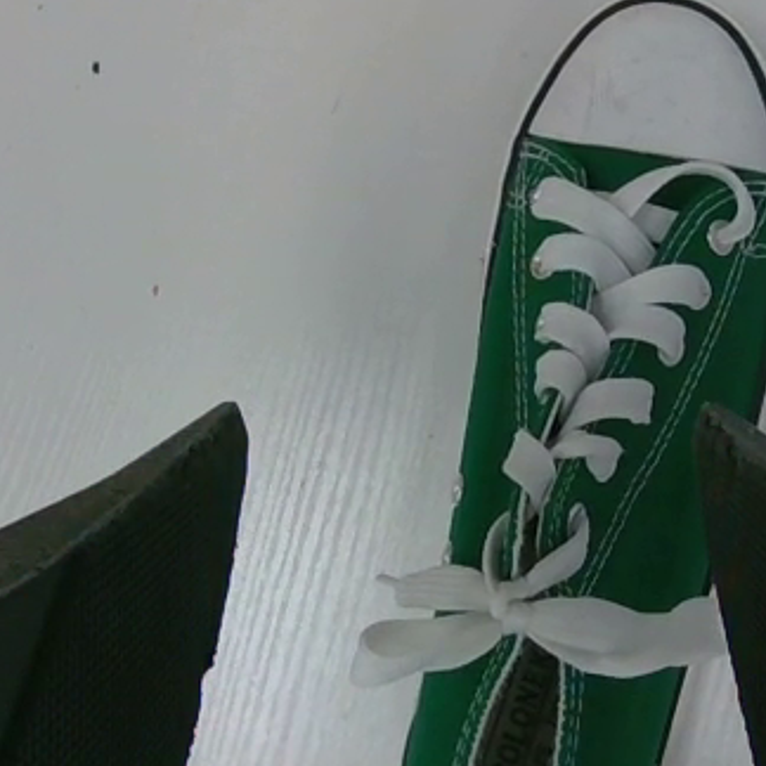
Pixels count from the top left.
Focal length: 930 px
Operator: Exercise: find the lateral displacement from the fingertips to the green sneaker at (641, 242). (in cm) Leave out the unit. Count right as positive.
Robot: +4.5
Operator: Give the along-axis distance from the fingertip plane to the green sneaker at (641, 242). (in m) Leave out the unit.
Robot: 0.085
